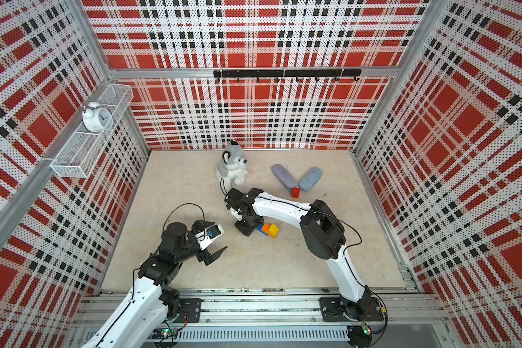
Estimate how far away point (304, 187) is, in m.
1.063
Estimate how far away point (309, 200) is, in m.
1.050
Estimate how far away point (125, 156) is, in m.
1.071
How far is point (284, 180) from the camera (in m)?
1.064
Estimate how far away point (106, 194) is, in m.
0.919
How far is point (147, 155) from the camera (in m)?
1.246
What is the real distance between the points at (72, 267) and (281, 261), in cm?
72.4
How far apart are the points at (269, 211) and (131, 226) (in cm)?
64.8
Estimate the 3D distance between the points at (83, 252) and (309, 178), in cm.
96.4
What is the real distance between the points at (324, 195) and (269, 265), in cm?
42.3
